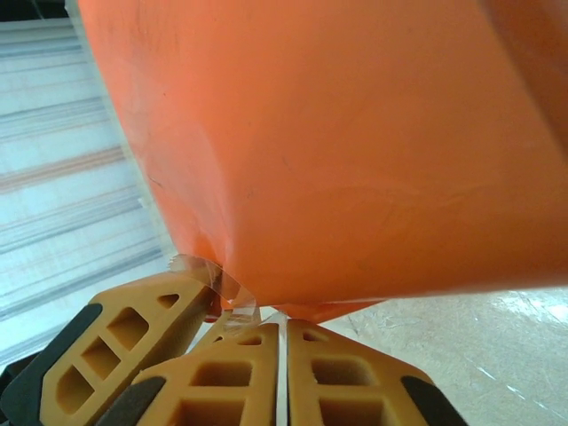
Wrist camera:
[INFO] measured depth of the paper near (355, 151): 4.2 centimeters
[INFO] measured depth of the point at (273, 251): 6.4 centimeters
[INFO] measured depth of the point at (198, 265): 11.9 centimeters
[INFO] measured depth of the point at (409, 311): 15.2 centimeters
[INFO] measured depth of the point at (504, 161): 3.1 centimeters
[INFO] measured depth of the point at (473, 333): 12.7 centimeters
